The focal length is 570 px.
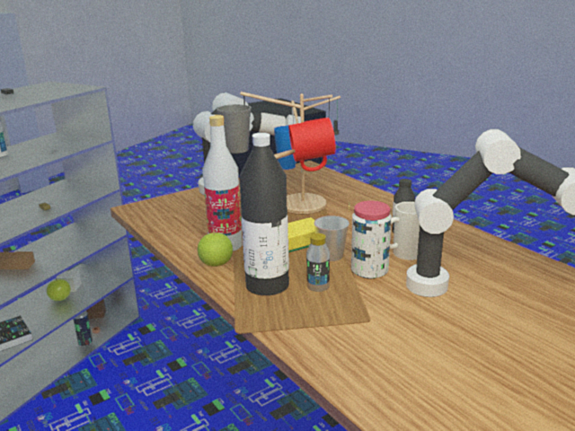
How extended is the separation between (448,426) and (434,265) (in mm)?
363

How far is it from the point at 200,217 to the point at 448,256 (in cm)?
63.5

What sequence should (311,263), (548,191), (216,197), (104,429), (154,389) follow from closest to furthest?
(548,191) < (311,263) < (216,197) < (104,429) < (154,389)

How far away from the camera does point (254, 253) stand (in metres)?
1.080

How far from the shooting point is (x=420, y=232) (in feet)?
3.520

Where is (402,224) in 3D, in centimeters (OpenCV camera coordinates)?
(24.8, 1.9, 121.1)

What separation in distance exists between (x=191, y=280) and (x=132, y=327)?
1.288 meters

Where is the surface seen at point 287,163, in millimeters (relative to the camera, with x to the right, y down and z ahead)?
(1, -145, 1587)

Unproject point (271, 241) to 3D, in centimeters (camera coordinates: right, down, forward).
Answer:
(-2.9, 5.0, 106.7)

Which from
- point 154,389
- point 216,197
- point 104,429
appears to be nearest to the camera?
point 216,197

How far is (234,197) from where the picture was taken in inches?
49.35

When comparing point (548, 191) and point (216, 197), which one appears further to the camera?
point (216, 197)

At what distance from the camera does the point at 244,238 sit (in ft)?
3.564

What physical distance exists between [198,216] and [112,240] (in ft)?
2.792

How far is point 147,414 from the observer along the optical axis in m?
1.888

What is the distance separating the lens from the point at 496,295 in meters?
1.089

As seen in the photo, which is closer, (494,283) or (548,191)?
(548,191)

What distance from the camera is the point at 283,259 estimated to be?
1.098m

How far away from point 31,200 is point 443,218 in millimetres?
1604

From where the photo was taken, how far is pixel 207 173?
4.020 ft

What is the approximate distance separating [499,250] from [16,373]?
1.745 meters

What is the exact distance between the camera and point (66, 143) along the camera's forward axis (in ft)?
6.813
